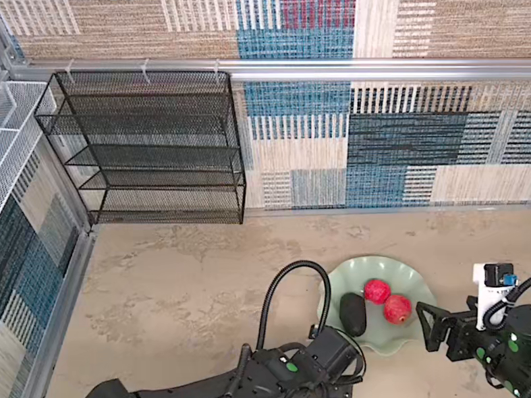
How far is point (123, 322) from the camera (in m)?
1.048
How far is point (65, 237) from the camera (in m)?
1.200
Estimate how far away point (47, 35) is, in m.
0.920
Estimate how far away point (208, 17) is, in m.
0.902
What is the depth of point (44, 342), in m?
1.072
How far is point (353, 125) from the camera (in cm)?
109.7
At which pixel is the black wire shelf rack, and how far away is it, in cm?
(136, 147), 112.4 cm
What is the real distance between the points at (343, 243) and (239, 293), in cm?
26.6
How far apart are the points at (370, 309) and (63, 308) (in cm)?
67.2
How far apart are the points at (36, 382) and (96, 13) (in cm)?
70.3
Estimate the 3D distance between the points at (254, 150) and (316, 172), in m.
0.155
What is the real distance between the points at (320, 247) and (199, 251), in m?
0.277
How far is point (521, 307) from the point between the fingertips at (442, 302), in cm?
18.6
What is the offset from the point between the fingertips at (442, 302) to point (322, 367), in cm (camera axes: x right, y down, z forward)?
-19.2, 7.6, -12.6
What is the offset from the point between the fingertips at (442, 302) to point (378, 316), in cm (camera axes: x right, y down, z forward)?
-7.1, 4.6, 23.1
